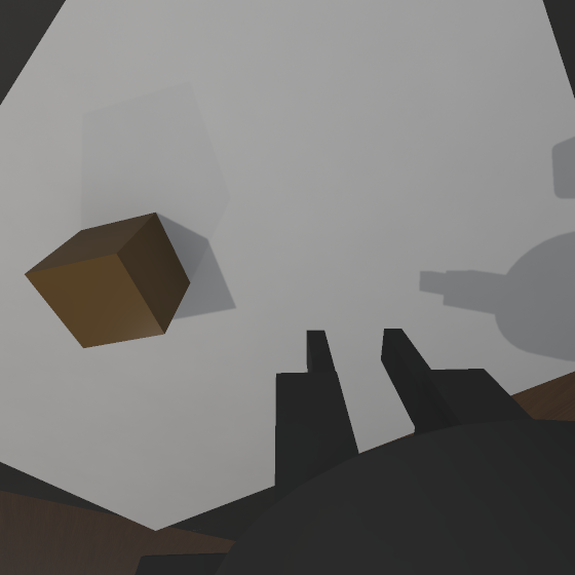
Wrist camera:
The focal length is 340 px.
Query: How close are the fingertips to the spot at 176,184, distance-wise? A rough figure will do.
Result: The spot at 176,184 is 15 cm away.
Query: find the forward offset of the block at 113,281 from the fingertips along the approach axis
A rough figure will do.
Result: The block at 113,281: 6 cm.
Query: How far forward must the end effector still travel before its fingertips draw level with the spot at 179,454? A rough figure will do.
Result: About 18 cm.
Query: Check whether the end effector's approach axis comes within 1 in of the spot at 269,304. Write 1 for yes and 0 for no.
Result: 0
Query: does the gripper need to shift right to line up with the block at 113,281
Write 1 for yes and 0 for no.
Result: 0
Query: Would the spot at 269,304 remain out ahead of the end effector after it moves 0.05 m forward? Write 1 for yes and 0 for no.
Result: 1
